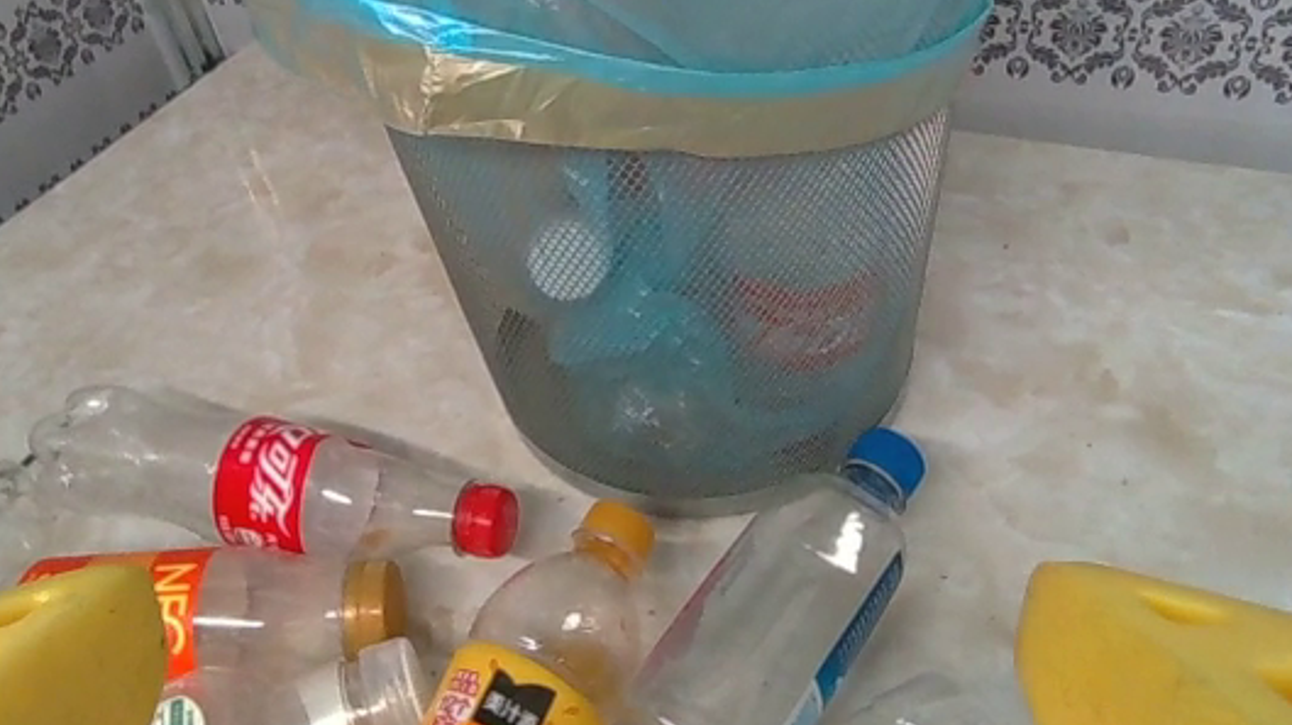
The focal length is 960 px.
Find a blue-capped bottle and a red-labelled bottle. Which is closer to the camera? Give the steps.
Blue-capped bottle: at (733, 692), depth ≈ 33.5 cm
Red-labelled bottle: at (260, 482), depth ≈ 41.0 cm
Depths: 33.5 < 41.0
Closer to the camera: blue-capped bottle
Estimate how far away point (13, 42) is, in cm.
77.5
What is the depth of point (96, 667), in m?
0.082
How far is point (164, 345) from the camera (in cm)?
58.1
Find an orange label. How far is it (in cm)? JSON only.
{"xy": [179, 569], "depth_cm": 38.1}
